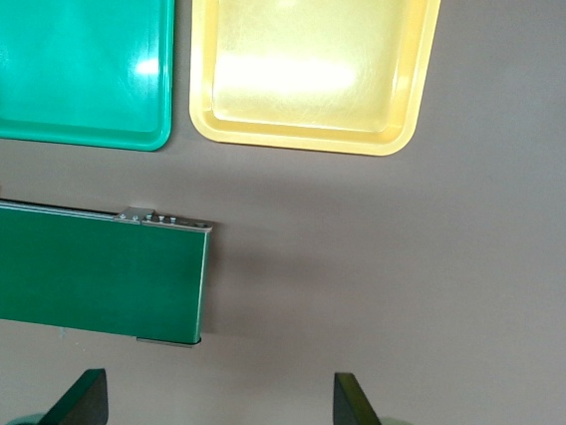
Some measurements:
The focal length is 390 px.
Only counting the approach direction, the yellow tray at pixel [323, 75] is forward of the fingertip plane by 13 in.
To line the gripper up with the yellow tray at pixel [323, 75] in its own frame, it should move 4 in to the right and 9 in up.
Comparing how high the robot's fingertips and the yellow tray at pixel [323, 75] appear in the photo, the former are lower.
